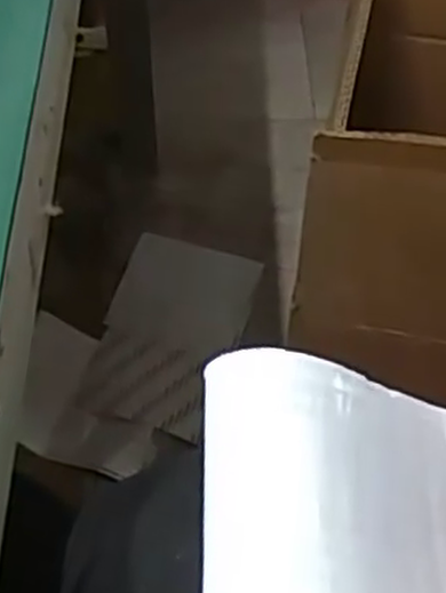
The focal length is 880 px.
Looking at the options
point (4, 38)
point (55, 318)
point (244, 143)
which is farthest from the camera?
point (244, 143)

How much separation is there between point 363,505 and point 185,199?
1.01m

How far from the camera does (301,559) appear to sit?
0.635ft

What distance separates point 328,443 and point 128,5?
0.91 m

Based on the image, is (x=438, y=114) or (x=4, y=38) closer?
(x=4, y=38)

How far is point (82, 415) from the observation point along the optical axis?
1046mm

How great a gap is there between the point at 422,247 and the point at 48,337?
2.015 ft

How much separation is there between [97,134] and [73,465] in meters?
0.44

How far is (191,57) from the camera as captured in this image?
55.54 inches

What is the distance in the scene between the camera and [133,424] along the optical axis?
1029 mm

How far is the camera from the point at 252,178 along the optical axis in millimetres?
1307

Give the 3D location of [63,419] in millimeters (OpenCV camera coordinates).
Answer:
(-189, 146, 1045)

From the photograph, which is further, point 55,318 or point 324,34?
point 324,34

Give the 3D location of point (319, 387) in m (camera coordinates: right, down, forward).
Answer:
(0.023, 0.022, 0.216)

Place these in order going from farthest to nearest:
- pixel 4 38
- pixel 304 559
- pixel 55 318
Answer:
pixel 55 318 > pixel 4 38 > pixel 304 559

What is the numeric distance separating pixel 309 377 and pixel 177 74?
3.976 feet

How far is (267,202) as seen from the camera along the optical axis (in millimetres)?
1263

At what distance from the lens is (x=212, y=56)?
1435 mm

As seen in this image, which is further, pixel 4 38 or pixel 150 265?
pixel 150 265

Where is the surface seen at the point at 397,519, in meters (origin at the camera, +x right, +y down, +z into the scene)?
(0.040, 0.051, 0.210)

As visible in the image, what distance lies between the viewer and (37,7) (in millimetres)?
330

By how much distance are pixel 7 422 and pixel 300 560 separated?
0.09 metres

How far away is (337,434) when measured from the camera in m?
0.21
